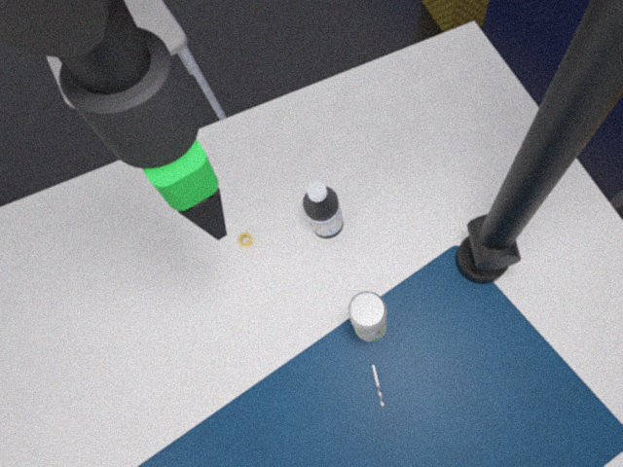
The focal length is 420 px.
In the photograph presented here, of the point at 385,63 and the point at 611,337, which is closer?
the point at 611,337

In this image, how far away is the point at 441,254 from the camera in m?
0.719

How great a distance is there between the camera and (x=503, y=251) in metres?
0.580

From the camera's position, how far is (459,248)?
0.684 metres

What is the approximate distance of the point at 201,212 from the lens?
14.50 inches

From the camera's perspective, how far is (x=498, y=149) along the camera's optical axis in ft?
2.546

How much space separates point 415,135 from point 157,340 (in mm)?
619

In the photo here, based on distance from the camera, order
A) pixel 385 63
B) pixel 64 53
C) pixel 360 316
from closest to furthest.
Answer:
pixel 64 53
pixel 360 316
pixel 385 63

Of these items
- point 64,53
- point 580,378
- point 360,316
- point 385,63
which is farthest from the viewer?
point 385,63

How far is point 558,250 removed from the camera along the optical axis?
2.263 feet

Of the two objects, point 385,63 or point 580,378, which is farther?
point 385,63

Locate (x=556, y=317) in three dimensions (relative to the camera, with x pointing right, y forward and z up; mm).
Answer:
(384, 652, -132)

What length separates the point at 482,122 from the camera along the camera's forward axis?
0.803 m

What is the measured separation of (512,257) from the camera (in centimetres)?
58.3

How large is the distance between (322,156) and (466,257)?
34.0cm

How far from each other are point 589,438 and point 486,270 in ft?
0.875

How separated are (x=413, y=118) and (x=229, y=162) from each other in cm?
38.6

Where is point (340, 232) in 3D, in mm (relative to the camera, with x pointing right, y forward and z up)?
(53, 763, 3)

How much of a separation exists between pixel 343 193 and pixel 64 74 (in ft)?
1.910

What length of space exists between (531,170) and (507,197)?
69mm

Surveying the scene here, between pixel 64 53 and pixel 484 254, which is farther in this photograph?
pixel 484 254

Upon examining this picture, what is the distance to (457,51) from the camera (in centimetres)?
87.7

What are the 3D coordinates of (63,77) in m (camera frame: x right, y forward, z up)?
(-0.150, 0.252, 0.095)
